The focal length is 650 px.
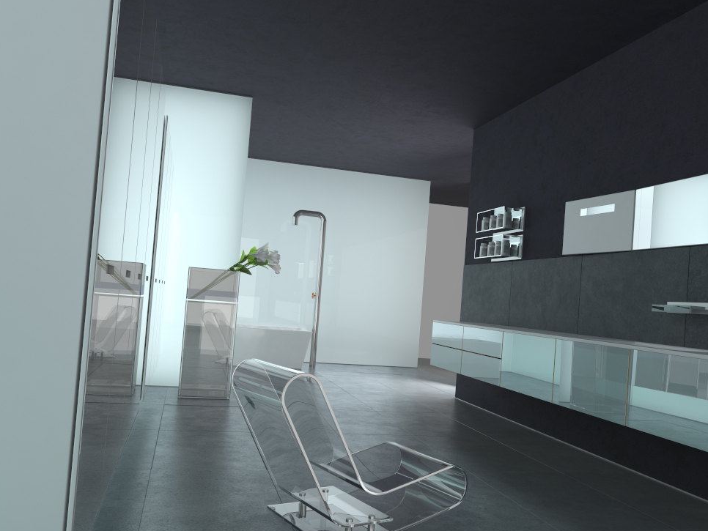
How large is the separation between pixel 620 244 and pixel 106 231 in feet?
16.0

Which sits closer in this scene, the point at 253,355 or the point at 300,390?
the point at 300,390

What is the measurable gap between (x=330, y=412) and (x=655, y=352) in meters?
2.30

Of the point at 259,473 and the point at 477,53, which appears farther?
the point at 477,53

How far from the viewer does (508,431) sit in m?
6.80

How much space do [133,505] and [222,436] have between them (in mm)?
1909

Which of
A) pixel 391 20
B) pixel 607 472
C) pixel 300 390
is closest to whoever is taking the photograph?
pixel 300 390

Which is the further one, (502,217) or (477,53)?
(502,217)

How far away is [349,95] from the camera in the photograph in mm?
8128

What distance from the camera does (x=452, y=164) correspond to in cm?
1154

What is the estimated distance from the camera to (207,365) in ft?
24.4

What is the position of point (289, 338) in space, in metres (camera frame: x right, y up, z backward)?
(-1.11, -1.25, -11.15)

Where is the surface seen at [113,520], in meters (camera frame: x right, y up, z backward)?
(-1.26, -1.34, -3.40)

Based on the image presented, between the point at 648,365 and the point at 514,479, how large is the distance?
133 centimetres

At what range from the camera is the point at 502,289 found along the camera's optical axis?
7.91 metres

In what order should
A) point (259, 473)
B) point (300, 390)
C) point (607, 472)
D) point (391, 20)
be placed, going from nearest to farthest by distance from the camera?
point (300, 390)
point (259, 473)
point (607, 472)
point (391, 20)

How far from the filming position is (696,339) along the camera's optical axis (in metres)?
4.84

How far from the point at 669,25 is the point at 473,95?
259 centimetres

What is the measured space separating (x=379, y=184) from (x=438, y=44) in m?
6.58

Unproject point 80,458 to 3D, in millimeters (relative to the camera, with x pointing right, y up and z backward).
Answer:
(-781, -552, -1847)

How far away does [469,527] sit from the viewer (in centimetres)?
369

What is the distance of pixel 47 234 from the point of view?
1.83 m

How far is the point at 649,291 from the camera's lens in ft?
17.7
